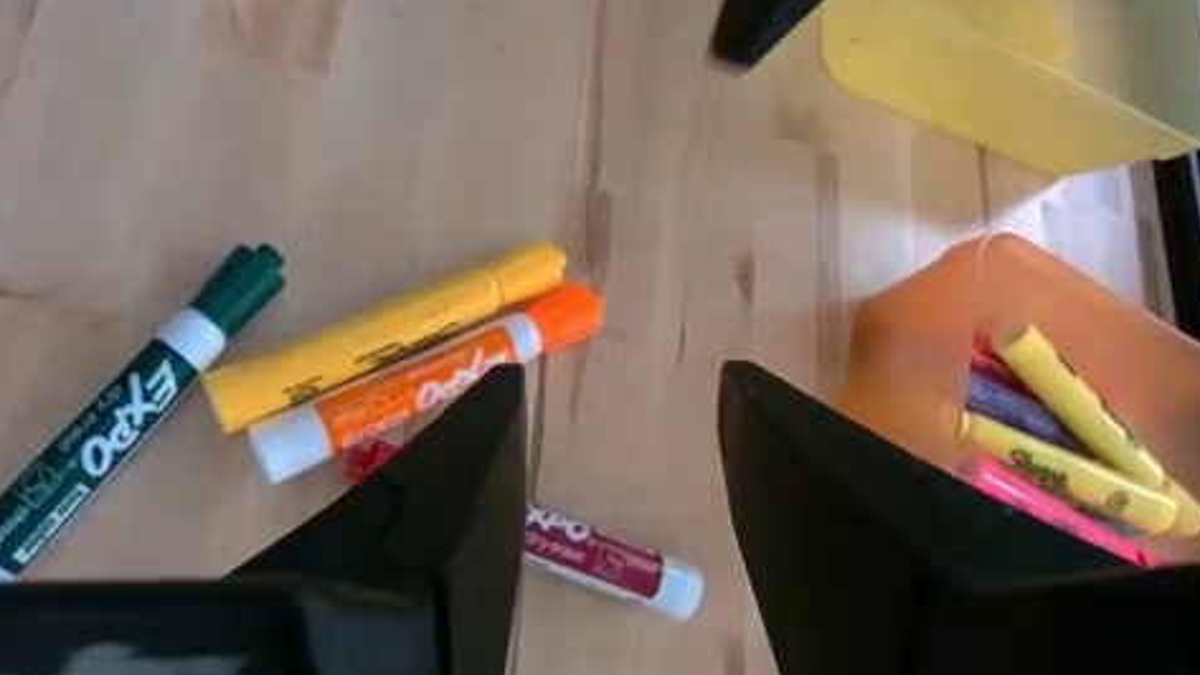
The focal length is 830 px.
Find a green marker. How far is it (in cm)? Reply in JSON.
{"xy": [84, 458], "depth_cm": 20.7}
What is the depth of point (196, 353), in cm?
22.6
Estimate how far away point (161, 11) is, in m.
0.262
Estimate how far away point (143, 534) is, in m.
0.223
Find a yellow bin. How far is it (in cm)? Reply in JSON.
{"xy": [985, 52], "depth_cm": 33.4}
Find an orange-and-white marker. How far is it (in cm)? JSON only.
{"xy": [320, 427], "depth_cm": 23.2}
